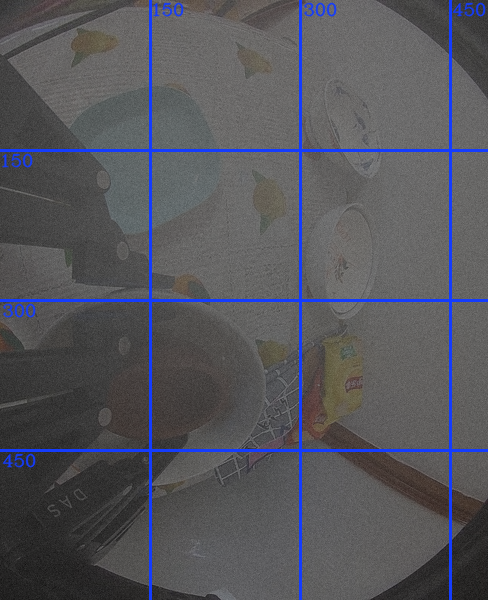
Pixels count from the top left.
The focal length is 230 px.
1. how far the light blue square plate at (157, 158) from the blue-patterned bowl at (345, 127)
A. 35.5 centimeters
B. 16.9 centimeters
A.
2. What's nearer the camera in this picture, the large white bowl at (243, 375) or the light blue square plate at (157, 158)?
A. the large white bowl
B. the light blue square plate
A.
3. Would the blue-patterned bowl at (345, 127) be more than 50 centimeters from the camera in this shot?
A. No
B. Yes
A.
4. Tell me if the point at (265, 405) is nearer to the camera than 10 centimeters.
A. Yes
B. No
B.
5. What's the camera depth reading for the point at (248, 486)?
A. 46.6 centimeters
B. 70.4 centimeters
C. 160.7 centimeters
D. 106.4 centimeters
A.
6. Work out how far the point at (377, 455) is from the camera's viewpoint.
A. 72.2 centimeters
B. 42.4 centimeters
B.
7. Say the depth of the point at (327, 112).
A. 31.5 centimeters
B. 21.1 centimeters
B.
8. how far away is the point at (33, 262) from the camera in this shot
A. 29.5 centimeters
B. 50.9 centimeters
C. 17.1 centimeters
C.
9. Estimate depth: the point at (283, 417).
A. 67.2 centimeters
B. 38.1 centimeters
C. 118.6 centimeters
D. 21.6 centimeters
B.
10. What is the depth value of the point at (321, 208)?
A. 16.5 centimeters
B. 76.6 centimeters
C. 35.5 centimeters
C.
